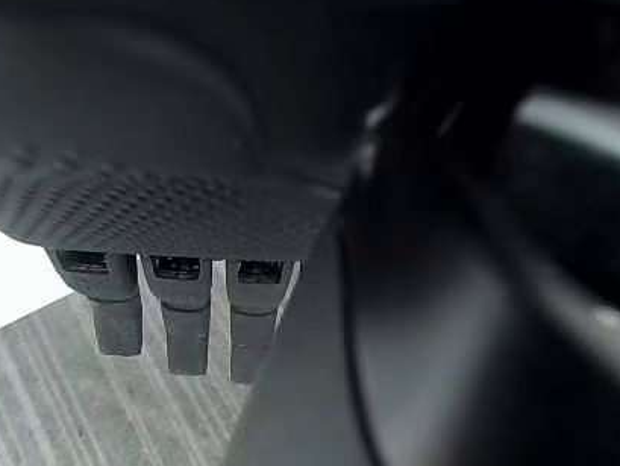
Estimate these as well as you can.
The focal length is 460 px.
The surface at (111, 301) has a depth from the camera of 13.2 centimeters.
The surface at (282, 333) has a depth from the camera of 7.6 centimeters.
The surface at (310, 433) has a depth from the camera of 6.3 centimeters.
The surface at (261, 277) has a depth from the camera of 11.3 centimeters.
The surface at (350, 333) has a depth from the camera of 6.4 centimeters.
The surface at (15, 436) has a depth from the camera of 46.2 centimeters.
